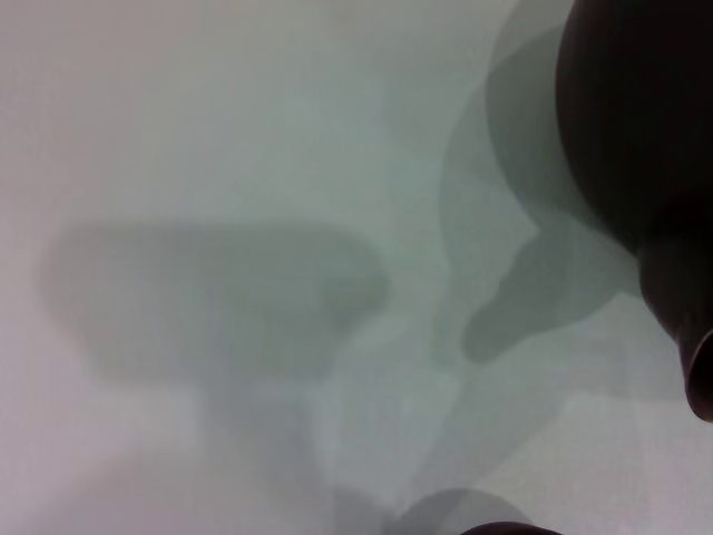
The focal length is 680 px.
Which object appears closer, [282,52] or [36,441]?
[36,441]

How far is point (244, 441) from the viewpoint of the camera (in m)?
0.199

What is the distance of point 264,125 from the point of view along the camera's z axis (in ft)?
0.738

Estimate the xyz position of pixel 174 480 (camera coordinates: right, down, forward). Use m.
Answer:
(-0.050, 0.061, 0.196)

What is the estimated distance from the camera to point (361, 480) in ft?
0.649

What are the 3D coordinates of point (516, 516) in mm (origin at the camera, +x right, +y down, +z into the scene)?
(48, 71, 197)

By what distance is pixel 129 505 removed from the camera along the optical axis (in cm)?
19.4

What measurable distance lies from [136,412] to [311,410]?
0.051m

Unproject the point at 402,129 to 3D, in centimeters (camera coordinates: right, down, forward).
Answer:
(1.8, -4.7, 22.6)

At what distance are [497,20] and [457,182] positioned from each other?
6.2cm

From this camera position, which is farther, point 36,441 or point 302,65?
point 302,65

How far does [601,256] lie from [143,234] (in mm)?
145

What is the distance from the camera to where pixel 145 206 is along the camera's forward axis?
0.217 metres

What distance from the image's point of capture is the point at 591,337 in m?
0.211

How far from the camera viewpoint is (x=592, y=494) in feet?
0.654

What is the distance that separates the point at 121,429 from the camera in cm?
19.9

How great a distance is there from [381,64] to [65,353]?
13.8cm

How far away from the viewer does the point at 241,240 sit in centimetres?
21.5

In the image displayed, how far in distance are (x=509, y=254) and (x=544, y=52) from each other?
0.241 ft

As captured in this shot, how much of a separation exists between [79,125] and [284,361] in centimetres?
10.3
